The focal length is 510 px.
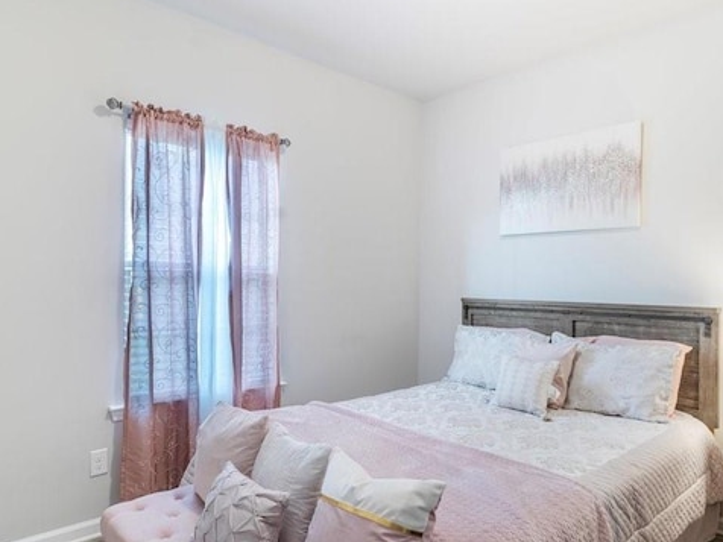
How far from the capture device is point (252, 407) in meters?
2.97

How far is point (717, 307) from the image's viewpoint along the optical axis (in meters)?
2.65

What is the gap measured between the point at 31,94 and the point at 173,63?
732 millimetres

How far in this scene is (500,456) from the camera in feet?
6.23

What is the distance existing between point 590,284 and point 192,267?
237cm

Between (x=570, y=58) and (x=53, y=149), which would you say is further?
(x=570, y=58)

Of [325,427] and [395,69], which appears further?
[395,69]

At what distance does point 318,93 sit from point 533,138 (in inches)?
58.1

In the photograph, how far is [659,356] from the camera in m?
2.52

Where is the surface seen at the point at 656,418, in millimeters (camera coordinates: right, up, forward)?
(1424, -713, 2397)

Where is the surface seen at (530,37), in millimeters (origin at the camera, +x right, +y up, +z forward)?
(1000, 1372, 3080)

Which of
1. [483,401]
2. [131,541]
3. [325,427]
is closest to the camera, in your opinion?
[131,541]

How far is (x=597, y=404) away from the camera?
8.37 ft

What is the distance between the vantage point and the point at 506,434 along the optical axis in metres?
2.18

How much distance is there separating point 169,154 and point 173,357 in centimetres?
105

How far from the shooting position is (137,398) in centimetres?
253

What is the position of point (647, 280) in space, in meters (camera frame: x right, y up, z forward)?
(1.65, -0.06, 2.92)

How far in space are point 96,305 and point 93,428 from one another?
0.62m

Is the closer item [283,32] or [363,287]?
[283,32]

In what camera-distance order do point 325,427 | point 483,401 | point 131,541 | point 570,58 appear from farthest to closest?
point 570,58
point 483,401
point 325,427
point 131,541

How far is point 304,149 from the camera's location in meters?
3.37

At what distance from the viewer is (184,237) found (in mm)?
2669

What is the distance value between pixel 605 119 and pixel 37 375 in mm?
3398
